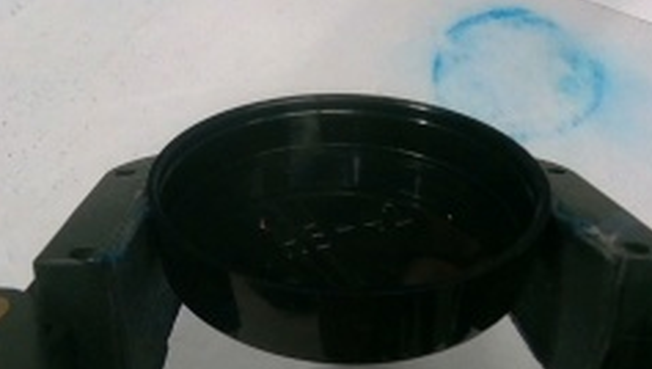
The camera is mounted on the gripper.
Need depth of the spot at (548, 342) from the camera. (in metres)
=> I'd estimate 0.089 metres.
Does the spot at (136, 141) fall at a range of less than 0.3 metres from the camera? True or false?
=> True.
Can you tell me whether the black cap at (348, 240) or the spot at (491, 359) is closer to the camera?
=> That's the black cap at (348, 240).
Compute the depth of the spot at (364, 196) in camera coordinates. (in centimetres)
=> It's about 10.9 centimetres away.
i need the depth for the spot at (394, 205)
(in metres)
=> It's 0.108 metres away.
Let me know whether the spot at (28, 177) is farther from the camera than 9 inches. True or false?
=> False.
